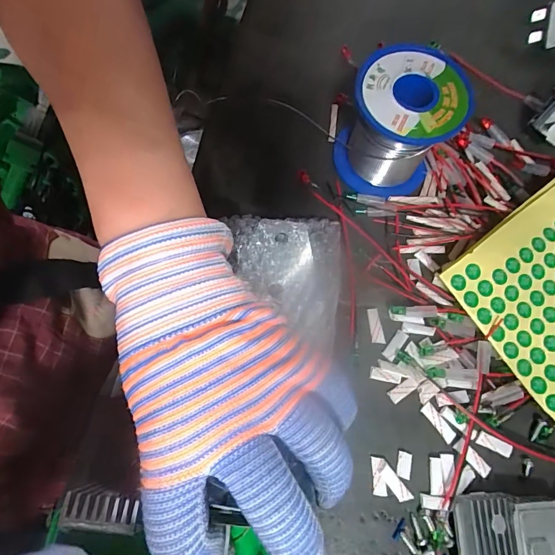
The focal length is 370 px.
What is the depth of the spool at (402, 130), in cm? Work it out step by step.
Endpoints: (402, 44), (402, 195)
Real size ≈ 9.5 cm
Apparent size = 195 - 44 = 151 px
Distance = focal length * real size / apparent size = 370 * 9.5 / 151 = 23.3 cm
